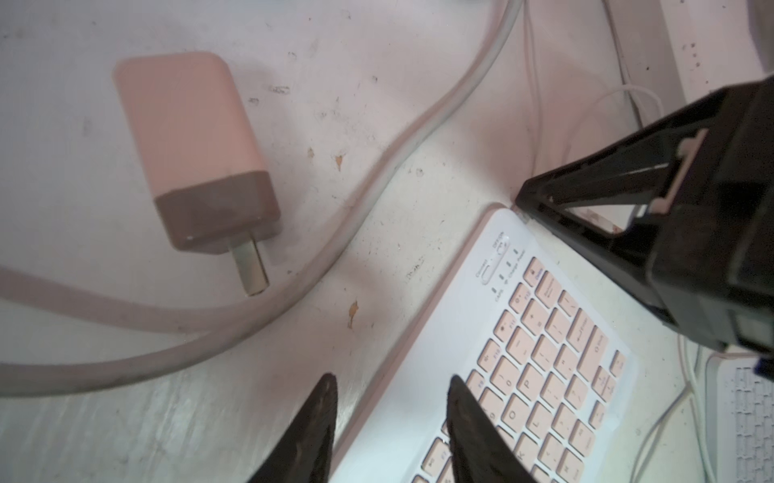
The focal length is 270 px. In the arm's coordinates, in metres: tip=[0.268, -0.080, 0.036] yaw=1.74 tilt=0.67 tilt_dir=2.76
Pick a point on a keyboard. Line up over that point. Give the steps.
Keyboard: at (509, 327)
Spot straight below the gripper: (367, 365)
Gap right in the image: about 0.079 m
Gap up in the image: about 0.009 m
Image right, in the arm's axes = (cos(yaw), sin(yaw)) = (cos(1.74), sin(1.74)) = (-0.168, 0.986)
Image up, in the arm's axes = (-sin(yaw), cos(yaw)) = (-0.986, -0.168)
Move = gap right * image right + gap up * image up = 0.079 * (-0.168, 0.986) + 0.009 * (-0.986, -0.168) = (-0.022, 0.076) m
New position = tip + move = (0.268, -0.080) + (-0.022, 0.076) = (0.246, -0.004) m
Length of the move = sqrt((-0.022)^2 + 0.076^2) = 0.079 m
Already lined up (within 0.02 m)? 0.079 >= 0.02, so no
